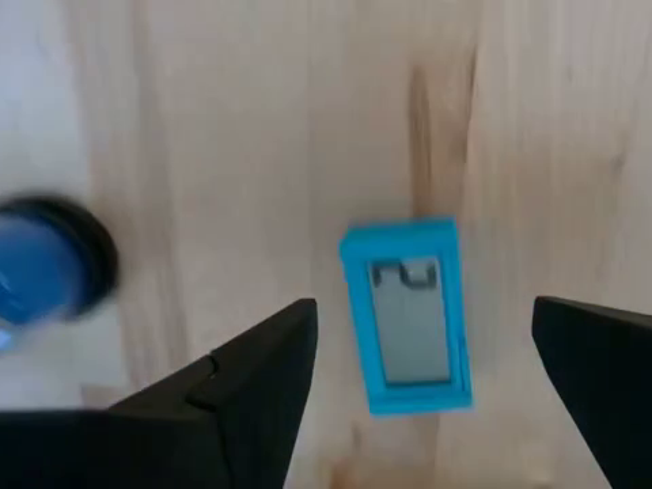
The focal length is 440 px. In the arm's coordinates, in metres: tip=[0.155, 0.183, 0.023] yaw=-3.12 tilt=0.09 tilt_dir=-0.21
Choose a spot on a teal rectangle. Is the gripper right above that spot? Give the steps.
Teal rectangle: pixel (408, 337)
Going straight down, the gripper lands at: (433, 279)
Gap right in the picture ≈ -0.007 m
Gap up in the picture ≈ -0.020 m
Picture right, in the arm's axes = (cos(yaw), sin(yaw)) = (cos(-3.12), sin(-3.12)) = (-1.000, -0.022)
Picture up, in the arm's axes = (-sin(yaw), cos(yaw)) = (0.022, -1.000)
Move = gap right × picture right + gap up × picture up = -0.007 × (-1.000, -0.022) + (-0.020) × (0.022, -1.000) = (0.007, 0.020) m
Target = tip + move = (0.155, 0.183) + (0.007, 0.020) = (0.162, 0.203) m
Length of the move = √(0.007² + 0.020²) = 0.021 m
Lined up (within 0.02 m)? 0.021 ≥ 0.02, so no
